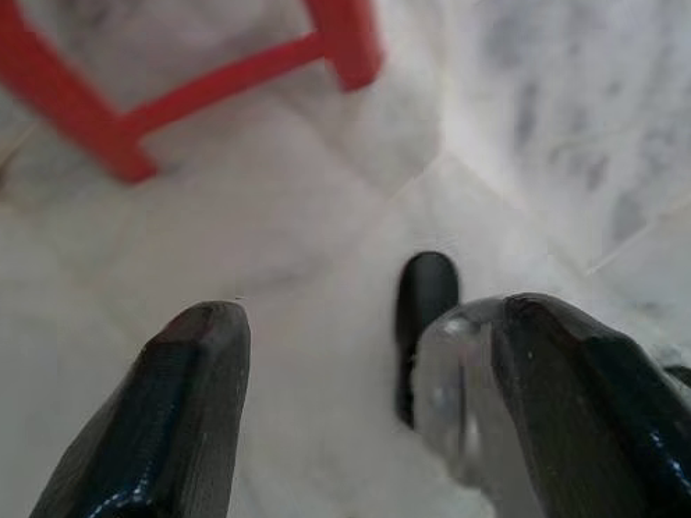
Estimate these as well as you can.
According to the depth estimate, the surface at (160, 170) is 70.1 centimeters from the camera.
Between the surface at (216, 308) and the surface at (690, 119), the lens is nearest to the surface at (216, 308).
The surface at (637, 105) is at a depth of 65.4 centimeters.
